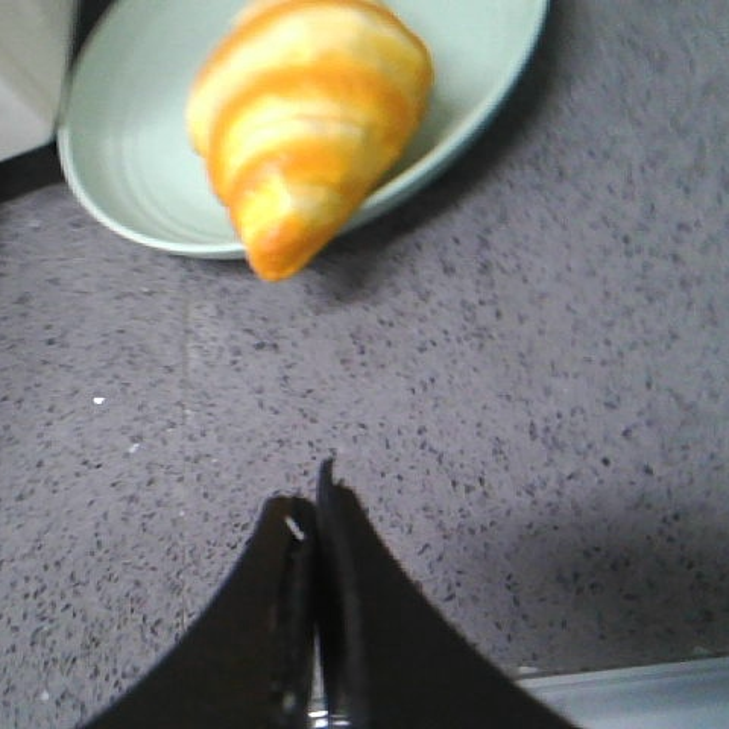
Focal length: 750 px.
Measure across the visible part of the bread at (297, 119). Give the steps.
Real size ≈ 6.9 cm
Endpoints: (216, 47), (376, 188)
Size in the image = √((376 − 216)² + (188 − 47)²) = 213 px
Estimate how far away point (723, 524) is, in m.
0.18
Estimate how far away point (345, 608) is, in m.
0.08
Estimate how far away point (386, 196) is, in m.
0.23
